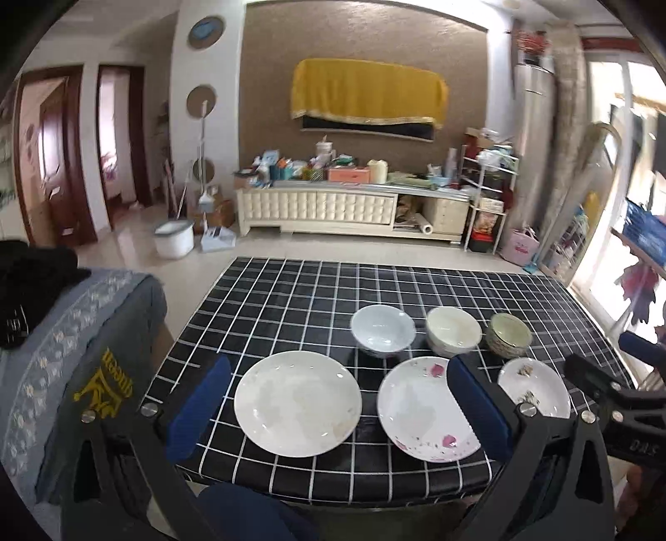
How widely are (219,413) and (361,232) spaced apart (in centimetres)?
165.7

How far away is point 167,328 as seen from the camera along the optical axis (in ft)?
2.27

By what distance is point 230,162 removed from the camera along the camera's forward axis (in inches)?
73.31

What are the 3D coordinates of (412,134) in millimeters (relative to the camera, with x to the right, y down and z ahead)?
(584, -1112, 1680)

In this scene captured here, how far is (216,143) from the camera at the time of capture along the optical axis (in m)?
1.75

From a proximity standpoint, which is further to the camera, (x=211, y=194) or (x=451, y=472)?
(x=211, y=194)

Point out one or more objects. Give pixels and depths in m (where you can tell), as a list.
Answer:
- pink-flowered plate (421, 410): 0.338 m
- cream bowl (453, 331): 0.466 m
- grey-blue covered seat (63, 333)
- plain white plate (298, 402): 0.333 m
- green bowl (510, 335)
- small patterned plate (541, 387): 0.337 m

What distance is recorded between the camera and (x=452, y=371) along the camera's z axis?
10.5 cm

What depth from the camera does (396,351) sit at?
38.4cm

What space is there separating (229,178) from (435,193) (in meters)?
1.66

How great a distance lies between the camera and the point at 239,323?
1.603 feet

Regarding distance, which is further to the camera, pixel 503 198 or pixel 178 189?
pixel 178 189

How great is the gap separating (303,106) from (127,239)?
2.00 m

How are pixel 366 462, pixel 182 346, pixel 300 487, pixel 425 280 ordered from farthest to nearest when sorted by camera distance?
pixel 425 280 > pixel 182 346 > pixel 366 462 > pixel 300 487

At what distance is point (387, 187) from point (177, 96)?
1977 millimetres

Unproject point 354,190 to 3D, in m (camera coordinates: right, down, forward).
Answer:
(0.119, -0.593, 1.654)

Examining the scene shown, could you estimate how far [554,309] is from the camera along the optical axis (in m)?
0.56

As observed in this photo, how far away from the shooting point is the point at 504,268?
165.2 cm
